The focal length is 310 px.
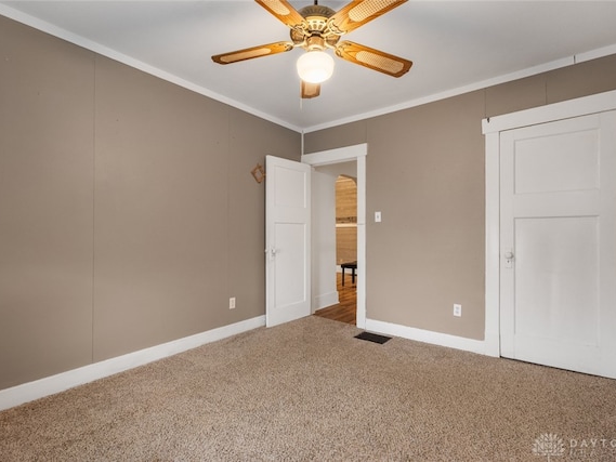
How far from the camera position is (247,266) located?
138 inches

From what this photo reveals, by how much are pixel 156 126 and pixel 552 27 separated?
307 centimetres

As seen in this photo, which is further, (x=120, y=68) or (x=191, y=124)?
(x=191, y=124)

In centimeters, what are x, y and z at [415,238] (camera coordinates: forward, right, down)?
(327, 112, 8)

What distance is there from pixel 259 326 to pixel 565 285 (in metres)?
2.91

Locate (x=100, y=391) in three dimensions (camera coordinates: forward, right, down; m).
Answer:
(2.17, -1.45, 1.11)

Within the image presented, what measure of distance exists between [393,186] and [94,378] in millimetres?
3179

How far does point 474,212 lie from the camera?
115 inches

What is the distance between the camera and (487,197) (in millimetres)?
2837

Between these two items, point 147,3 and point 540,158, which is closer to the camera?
point 147,3

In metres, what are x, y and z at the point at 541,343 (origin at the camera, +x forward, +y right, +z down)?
(2.59, 1.93, 0.93)

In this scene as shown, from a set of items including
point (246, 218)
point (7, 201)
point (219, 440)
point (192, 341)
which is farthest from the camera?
point (246, 218)

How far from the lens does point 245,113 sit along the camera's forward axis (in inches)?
137

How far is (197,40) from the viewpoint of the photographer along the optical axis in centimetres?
228

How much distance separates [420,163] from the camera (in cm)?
324

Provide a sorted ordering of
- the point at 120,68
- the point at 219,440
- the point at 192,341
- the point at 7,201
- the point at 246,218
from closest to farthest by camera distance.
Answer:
1. the point at 219,440
2. the point at 7,201
3. the point at 120,68
4. the point at 192,341
5. the point at 246,218

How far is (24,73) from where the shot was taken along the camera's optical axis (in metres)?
2.03

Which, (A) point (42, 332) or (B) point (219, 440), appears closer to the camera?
(B) point (219, 440)

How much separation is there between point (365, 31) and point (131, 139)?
1.98 meters

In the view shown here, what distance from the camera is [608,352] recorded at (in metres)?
2.33

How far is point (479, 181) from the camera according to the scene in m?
2.89

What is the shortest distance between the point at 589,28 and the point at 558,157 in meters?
0.88

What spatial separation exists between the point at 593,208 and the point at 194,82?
3.53 metres
